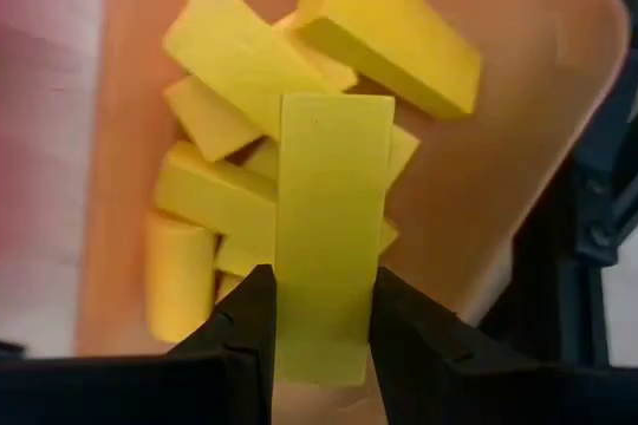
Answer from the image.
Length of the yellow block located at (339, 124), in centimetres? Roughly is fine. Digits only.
7
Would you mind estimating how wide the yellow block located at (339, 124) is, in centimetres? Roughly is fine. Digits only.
2
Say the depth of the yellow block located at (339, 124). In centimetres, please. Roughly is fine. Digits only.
8
